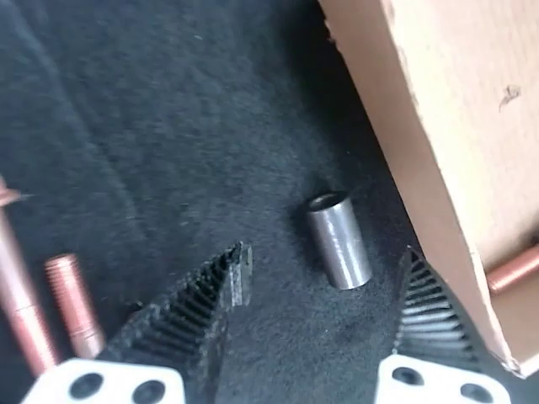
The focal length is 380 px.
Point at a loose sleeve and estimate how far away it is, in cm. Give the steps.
Pixel: (339, 240)
Edges: (324, 194), (353, 288)
Apparent size = √((353 − 324)² + (288 − 194)²) = 98 px
Actual size ≈ 4.3 cm
Distance from the camera = focal length × actual size ÷ apparent size = 380 × 4.3 ÷ 98 = 16.7 cm
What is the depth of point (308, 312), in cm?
18.0
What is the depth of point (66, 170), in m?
0.14
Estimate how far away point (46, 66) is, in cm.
13.6
